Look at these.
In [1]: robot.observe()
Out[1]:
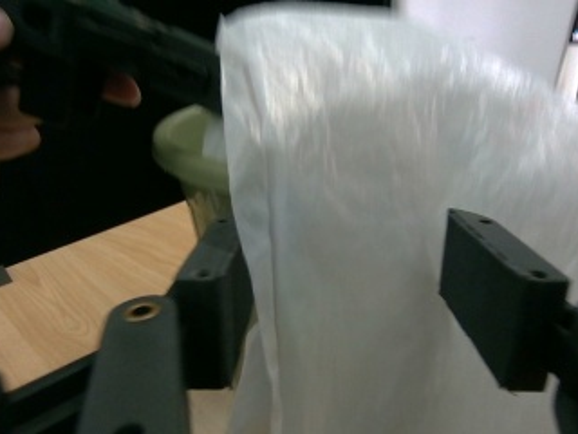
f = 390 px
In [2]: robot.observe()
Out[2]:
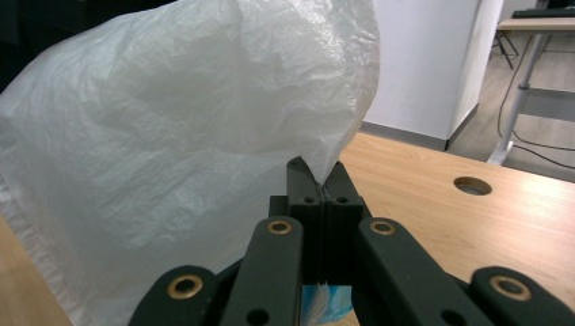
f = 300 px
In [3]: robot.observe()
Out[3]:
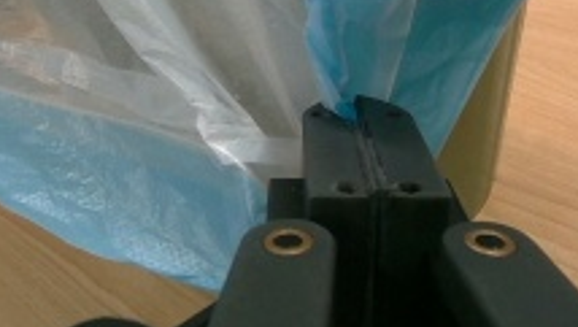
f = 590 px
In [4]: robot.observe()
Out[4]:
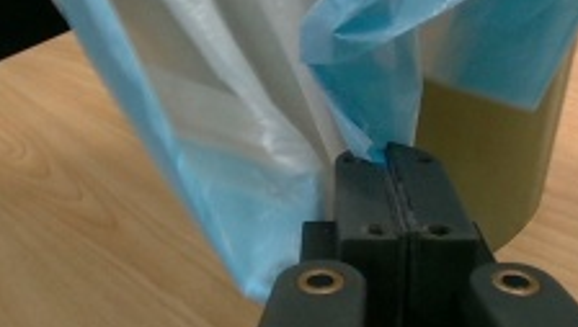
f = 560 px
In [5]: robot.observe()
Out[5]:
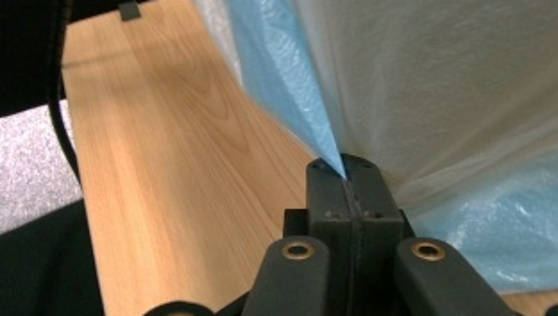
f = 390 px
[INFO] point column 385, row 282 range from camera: 3.1 inches.
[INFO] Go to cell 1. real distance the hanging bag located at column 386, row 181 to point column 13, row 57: 5.6 inches.
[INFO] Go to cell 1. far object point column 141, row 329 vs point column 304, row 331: Point column 304, row 331.
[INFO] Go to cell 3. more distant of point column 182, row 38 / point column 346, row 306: Point column 182, row 38.
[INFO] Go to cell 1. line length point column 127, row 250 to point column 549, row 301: 19.6 inches.
